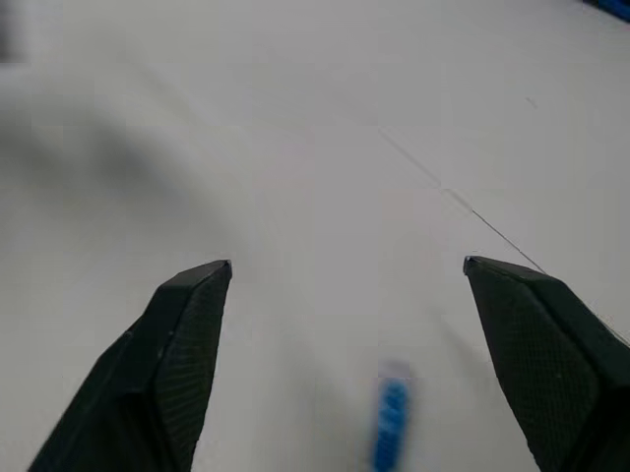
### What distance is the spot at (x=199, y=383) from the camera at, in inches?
The depth is 3.0 inches.

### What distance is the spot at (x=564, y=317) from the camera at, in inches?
The depth is 2.6 inches.

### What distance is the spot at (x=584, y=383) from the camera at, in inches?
The depth is 2.3 inches.

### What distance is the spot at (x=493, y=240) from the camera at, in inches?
The depth is 9.4 inches.

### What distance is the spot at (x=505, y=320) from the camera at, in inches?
The depth is 3.2 inches.

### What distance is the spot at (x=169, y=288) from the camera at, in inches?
The depth is 3.0 inches.

